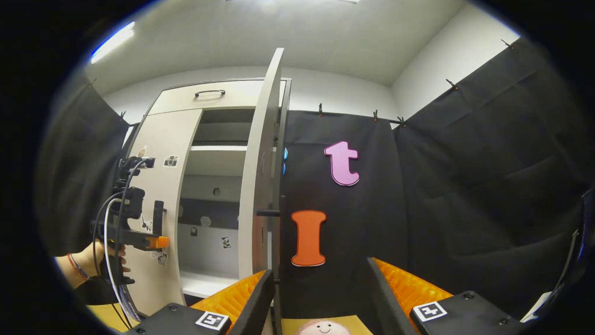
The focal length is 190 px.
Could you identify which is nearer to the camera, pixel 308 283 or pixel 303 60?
pixel 308 283

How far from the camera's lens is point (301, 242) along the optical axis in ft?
2.779

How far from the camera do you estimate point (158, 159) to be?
0.426 m

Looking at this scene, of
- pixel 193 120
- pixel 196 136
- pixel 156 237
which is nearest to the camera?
pixel 156 237

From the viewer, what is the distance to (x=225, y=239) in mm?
665

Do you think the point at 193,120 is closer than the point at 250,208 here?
No

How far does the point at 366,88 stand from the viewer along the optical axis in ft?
6.359

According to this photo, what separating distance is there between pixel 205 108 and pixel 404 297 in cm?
66.7

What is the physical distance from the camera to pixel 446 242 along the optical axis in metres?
0.612

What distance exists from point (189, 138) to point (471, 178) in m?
1.121

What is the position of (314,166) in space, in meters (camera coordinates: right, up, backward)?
(0.092, 0.004, -1.038)

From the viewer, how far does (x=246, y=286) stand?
0.349 ft

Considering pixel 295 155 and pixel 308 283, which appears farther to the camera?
pixel 295 155

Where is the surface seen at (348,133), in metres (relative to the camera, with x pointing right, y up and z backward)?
(0.321, 0.255, -1.168)

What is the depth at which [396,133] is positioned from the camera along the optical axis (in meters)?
1.240

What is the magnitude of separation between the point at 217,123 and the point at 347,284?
1.011 metres

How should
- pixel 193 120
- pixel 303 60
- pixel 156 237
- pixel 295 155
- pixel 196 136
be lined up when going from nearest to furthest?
pixel 156 237 < pixel 193 120 < pixel 196 136 < pixel 295 155 < pixel 303 60

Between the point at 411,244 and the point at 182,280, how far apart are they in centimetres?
108.1

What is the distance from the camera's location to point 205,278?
48.3 centimetres

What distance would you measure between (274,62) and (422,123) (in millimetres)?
1092

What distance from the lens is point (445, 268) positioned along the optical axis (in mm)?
541

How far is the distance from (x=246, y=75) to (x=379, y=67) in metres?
1.545

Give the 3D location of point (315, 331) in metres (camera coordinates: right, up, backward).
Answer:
(0.045, -0.652, -0.418)
